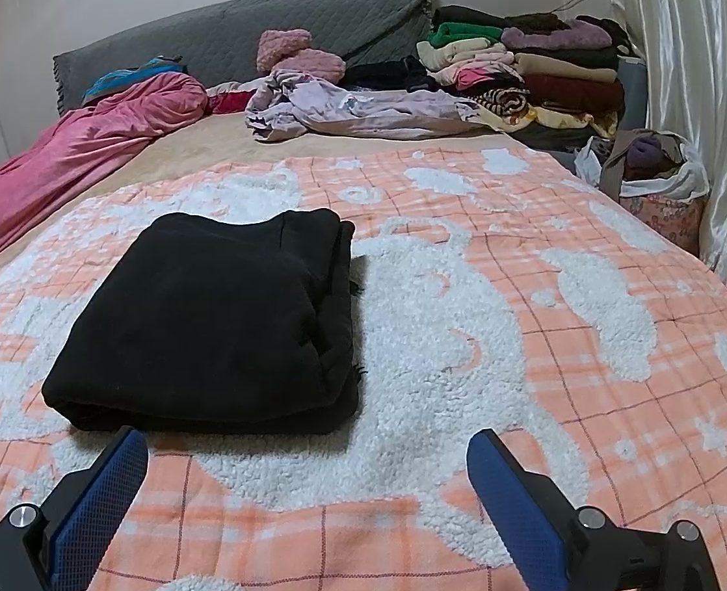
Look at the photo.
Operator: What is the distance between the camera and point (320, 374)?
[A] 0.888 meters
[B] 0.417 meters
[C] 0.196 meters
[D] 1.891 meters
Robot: C
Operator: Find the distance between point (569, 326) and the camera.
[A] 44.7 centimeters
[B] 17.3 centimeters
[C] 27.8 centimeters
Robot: C
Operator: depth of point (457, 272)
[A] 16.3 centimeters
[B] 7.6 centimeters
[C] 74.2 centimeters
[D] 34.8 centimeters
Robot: D
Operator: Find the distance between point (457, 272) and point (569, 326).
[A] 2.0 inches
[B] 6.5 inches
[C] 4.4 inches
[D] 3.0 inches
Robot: C
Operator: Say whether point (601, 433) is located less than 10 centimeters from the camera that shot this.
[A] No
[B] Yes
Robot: A
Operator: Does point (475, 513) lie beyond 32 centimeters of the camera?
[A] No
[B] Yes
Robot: A
